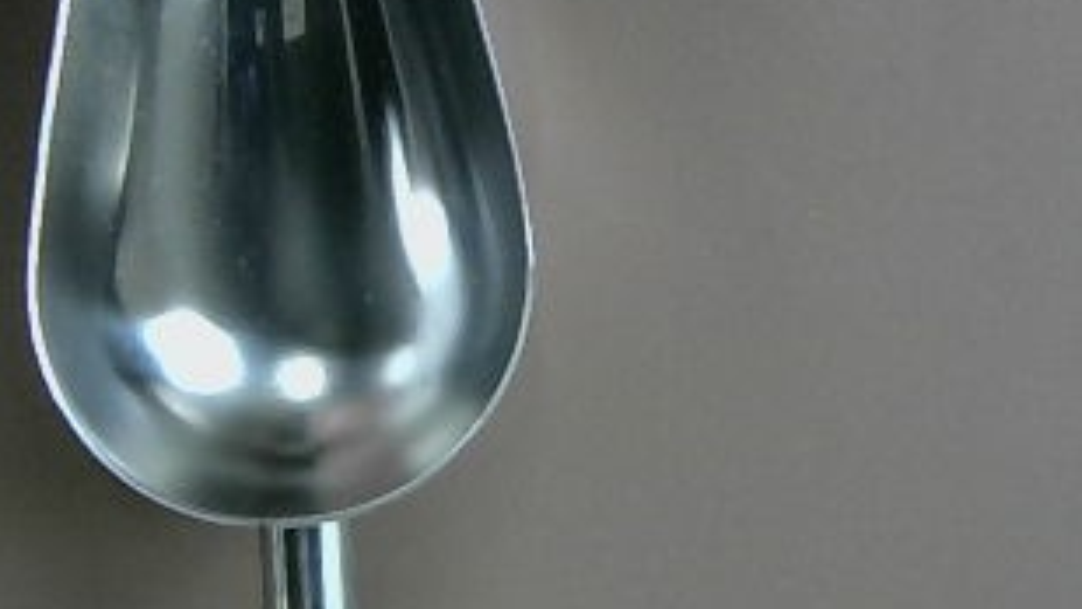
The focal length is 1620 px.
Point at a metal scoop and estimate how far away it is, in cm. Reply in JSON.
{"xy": [274, 204], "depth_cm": 33.1}
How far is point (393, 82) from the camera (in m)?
0.328
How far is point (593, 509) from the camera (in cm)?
36.5
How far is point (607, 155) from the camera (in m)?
0.352
